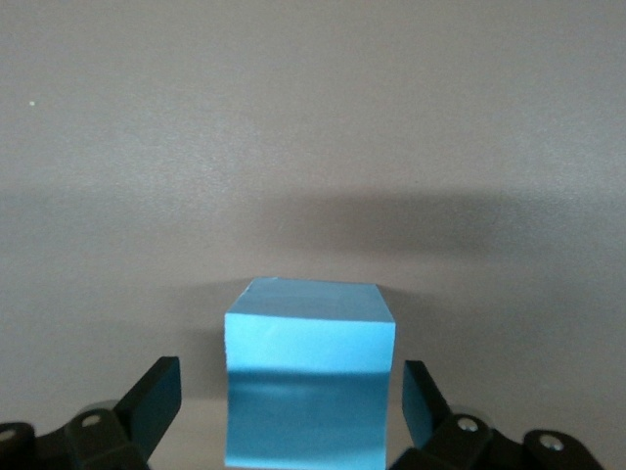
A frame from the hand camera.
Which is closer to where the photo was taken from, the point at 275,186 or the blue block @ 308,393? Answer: The closer one is the blue block @ 308,393.
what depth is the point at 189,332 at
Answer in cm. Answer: 19.3 cm or so.
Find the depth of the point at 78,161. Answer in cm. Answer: 18.6 cm from the camera.
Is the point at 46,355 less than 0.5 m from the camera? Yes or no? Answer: yes
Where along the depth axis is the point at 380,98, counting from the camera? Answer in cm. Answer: Roughly 18.0 cm.
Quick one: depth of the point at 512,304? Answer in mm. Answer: Depth: 189 mm.
